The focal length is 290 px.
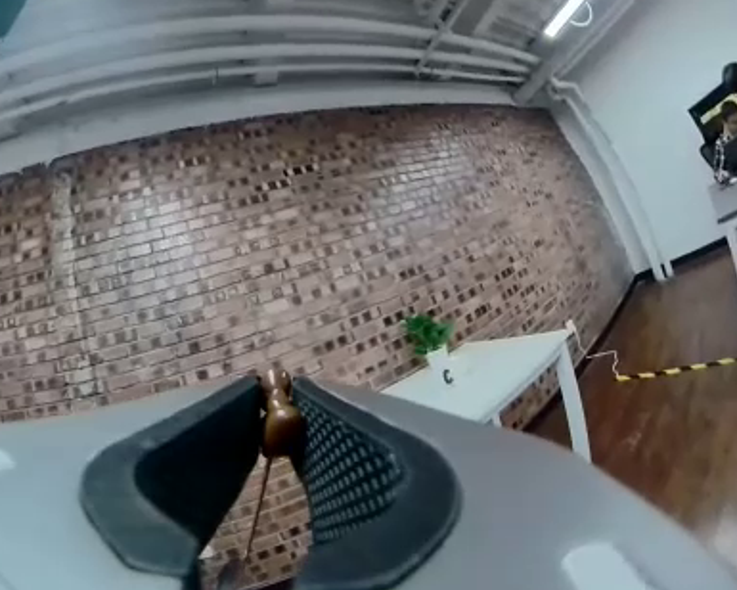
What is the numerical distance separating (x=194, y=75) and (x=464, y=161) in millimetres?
1888

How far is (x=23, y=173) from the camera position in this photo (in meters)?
0.695

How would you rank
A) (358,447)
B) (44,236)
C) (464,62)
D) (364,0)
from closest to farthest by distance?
(358,447)
(44,236)
(364,0)
(464,62)

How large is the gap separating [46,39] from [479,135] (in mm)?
3074

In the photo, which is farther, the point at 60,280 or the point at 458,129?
the point at 458,129

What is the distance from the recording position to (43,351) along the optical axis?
725 mm

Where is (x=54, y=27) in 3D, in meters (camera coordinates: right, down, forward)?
(-1.453, -1.282, 0.458)

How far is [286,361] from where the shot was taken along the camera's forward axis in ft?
3.997

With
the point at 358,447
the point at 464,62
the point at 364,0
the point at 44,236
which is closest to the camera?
the point at 358,447

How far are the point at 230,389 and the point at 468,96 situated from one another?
119.83 inches

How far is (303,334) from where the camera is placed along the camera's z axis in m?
1.274

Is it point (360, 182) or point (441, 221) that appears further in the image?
point (441, 221)

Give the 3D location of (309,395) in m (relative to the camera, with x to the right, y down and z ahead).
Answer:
(-0.019, 0.036, 0.100)

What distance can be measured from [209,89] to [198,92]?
79 mm

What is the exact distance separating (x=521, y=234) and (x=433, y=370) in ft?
4.392

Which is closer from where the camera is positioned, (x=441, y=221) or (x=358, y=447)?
(x=358, y=447)

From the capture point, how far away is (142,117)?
1038mm

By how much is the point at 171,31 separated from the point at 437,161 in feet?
5.821

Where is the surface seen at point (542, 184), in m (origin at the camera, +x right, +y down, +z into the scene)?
(1.637, -0.916, 2.472)

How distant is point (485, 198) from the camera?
202.8 cm

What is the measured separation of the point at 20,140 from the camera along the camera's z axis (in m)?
0.662

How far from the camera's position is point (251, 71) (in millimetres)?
1151

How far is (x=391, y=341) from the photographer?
1.466m
